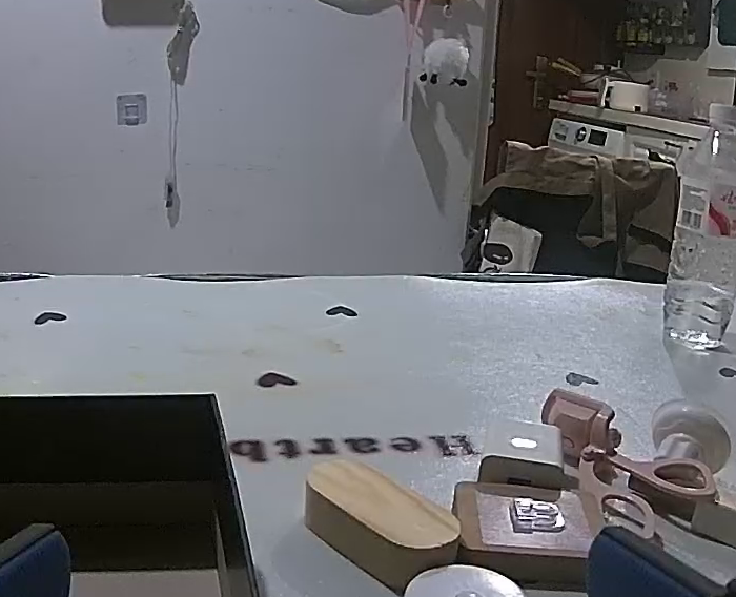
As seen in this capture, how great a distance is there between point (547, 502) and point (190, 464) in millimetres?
176

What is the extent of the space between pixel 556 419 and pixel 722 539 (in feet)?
0.41

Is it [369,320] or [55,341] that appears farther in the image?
[369,320]

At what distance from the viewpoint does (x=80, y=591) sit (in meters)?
0.29

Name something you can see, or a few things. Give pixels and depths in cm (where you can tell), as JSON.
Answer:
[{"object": "brown square box", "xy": [526, 529], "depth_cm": 35.1}, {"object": "oval wooden case", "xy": [379, 523], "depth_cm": 33.4}, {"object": "clear water bottle", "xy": [709, 235]}, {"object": "pink eyelash curler", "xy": [646, 477], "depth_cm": 40.1}, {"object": "white charger", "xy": [526, 449], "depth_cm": 40.6}]

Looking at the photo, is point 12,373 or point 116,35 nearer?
point 12,373

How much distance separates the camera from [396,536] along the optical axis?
1.069ft

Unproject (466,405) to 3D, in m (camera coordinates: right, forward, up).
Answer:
(0.067, 0.526, -0.072)

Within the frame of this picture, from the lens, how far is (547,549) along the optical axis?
0.34 m

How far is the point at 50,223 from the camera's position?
54.31 inches

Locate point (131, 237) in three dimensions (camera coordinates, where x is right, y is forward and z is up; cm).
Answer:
(-43.8, 141.8, 11.8)

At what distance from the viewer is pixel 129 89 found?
53.19 inches

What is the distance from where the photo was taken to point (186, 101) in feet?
4.53

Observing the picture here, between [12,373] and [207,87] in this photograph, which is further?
[207,87]

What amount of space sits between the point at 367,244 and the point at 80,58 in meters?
0.65

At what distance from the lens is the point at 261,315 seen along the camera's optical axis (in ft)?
2.20

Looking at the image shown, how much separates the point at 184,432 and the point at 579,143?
3.12 metres

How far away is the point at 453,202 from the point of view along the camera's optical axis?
1.53 m
